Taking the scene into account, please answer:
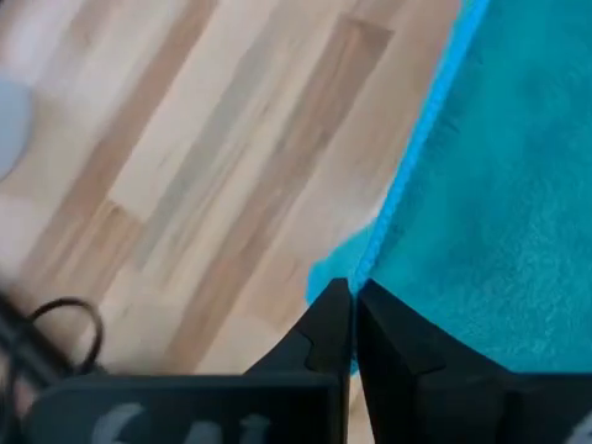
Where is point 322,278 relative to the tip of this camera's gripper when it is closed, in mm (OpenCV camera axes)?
(0, 10, 105)

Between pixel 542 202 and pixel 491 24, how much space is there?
3.71 inches

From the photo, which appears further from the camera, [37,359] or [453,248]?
[37,359]

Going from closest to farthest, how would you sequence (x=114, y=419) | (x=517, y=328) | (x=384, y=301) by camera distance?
(x=114, y=419), (x=384, y=301), (x=517, y=328)

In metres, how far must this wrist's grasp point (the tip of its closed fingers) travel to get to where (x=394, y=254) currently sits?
0.09

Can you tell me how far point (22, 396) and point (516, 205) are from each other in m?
0.30

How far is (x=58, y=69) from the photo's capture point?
31.0 cm

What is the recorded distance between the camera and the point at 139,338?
0.24 m

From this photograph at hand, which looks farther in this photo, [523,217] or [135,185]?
[135,185]

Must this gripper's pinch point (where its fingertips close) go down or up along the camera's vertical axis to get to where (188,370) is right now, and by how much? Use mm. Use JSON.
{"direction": "down", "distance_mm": 64}

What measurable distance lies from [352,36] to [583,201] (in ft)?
0.51

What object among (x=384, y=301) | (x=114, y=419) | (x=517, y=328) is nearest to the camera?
(x=114, y=419)

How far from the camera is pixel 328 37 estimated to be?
0.24m

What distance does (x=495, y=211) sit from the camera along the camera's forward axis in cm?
18.3

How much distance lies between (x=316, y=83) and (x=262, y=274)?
119mm

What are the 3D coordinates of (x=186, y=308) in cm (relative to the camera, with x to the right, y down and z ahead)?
(-6.4, 5.1, 23.5)

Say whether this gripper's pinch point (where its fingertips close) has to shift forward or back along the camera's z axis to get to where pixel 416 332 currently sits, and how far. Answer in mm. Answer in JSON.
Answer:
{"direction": "back", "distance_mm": 38}

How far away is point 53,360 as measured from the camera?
253mm

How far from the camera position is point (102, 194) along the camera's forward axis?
0.27 meters

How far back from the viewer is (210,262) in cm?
23.7

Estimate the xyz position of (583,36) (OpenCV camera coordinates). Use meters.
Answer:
(0.140, -0.090, 0.187)

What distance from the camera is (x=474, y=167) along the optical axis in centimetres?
18.8

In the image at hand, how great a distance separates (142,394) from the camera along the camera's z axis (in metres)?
0.04

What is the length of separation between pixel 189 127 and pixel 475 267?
0.624 ft

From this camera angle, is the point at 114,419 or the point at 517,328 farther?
the point at 517,328

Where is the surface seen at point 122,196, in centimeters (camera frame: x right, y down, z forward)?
(-11.3, -1.6, 26.5)

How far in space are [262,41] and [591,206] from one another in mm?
208
